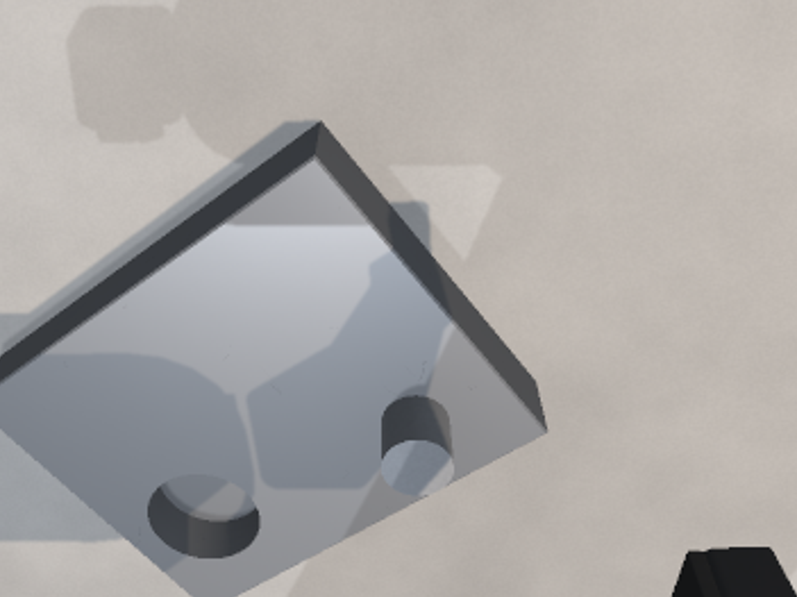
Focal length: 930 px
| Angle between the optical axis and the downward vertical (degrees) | 31 |
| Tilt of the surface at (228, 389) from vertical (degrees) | 90 |
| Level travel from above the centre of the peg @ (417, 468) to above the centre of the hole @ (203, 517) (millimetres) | 57 |
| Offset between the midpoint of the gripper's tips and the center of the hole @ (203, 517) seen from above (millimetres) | 75 |
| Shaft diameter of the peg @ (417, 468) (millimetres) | 15 |
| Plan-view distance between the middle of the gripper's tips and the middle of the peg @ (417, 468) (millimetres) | 45 |
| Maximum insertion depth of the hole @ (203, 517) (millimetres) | 13 |
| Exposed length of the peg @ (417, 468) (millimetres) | 15 |
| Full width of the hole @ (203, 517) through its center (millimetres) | 27 |
